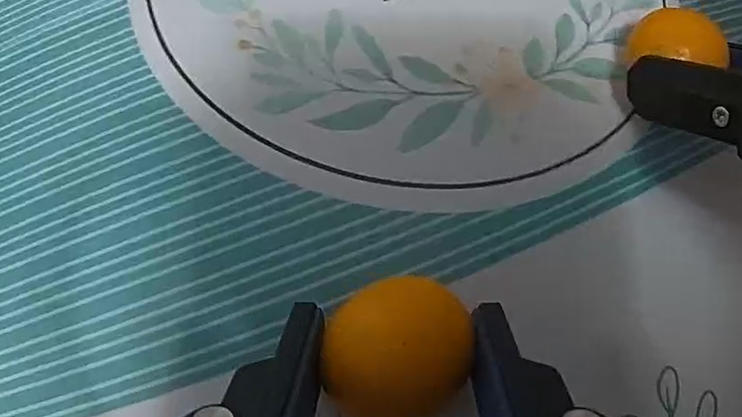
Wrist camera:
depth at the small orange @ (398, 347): 10.0 cm
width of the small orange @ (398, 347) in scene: 3.3 cm
